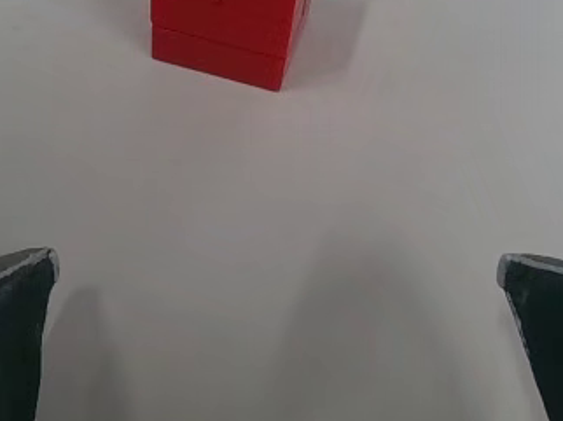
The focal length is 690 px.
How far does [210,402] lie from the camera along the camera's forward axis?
0.103 metres

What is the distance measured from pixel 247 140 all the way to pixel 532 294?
0.220 feet

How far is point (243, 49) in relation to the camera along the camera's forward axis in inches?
5.79

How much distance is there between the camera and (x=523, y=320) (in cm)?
9.8

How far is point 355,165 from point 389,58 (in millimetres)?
36

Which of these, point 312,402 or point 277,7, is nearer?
point 312,402

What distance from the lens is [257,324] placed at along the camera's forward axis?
0.113 meters

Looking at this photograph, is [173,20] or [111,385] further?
[173,20]

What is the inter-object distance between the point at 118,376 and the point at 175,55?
7.7cm

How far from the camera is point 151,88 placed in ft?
0.487

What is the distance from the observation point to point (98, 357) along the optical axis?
0.105 m

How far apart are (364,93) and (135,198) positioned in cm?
5.9

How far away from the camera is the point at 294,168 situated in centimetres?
14.0

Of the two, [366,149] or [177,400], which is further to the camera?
[366,149]

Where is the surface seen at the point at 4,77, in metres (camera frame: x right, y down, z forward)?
(-0.059, -0.028, 0.143)

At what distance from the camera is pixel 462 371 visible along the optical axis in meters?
0.113

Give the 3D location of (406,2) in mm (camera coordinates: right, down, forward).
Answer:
(32, -53, 178)

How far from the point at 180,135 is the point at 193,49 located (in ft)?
0.071

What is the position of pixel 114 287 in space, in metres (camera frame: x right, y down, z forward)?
(-0.027, 0.013, 0.113)

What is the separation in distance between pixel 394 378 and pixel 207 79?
0.077 metres

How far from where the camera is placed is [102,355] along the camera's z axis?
10.5cm
